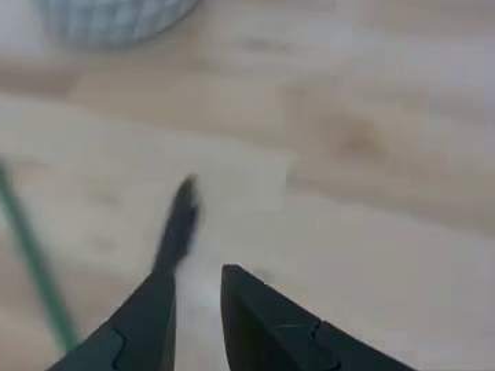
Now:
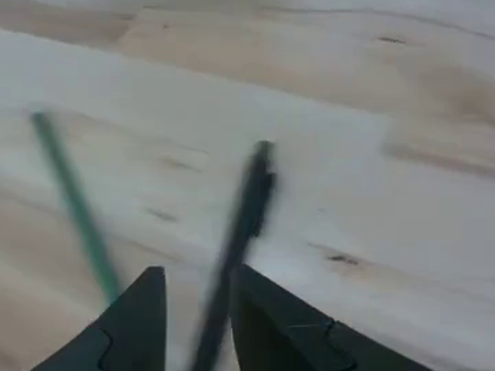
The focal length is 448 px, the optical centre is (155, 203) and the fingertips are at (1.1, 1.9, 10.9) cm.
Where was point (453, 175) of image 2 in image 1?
[345, 203]
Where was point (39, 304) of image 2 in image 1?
out of view
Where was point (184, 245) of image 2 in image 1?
[120, 271]
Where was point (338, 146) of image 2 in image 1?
[251, 180]
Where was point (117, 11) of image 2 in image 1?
[63, 69]
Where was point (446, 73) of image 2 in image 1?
[338, 119]
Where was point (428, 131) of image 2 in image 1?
[324, 166]
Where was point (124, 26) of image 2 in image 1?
[69, 82]
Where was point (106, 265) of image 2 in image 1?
[52, 291]
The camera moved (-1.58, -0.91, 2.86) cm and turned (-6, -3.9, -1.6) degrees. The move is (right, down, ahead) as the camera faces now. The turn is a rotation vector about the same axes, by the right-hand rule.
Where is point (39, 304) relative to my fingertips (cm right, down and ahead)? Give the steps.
In image 1: out of view, so can't triangulate
Depth by eye ~ 19.6 cm
Right of the camera = (x - centre x) * depth / focal length = (39 - 155) * 19.6 / 448 = -5.1 cm
Down from the camera = (y - centre y) * depth / focal length = (304 - 203) * 19.6 / 448 = 4.4 cm
Offset = (right, down, depth) - fingertips = (-5.1, 4.4, 19.6) - (1.1, 1.9, 10.9) = (-6.2, 2.5, 8.7) cm
Between the fingers? no
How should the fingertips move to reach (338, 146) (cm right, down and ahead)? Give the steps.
In image 1: (251, 180)
Lens distortion: small
Without the rotation = (251, 180) rotated by (6, 3.9, 1.6) degrees = (286, 135)
Disparity in x = 286 - 338 = -52 px
Pixels from centre = 286 - 155 = 131 px
Depth = (focal length * move right - pixels from centre * move ahead) / disparity = (448 * (-1.58) - 131 * 2.86) / (-52) = (-707.84 - 374.66) / (-52) = -1082.5 / (-52) = 20.8 cm
Right of the camera = (x - centre x) * depth / focal length = (338 - 155) * 20.8 / 448 = 8.5 cm
Down from the camera = (y - centre y) * depth / focal length = (146 - 203) * 20.8 / 448 = -2.6 cm
Offset = (right, down, depth) - fingertips = (8.5, -2.6, 20.8) - (1.1, 1.9, 10.9) = (7.4, -4.5, 9.9) cm
Between the fingers? no
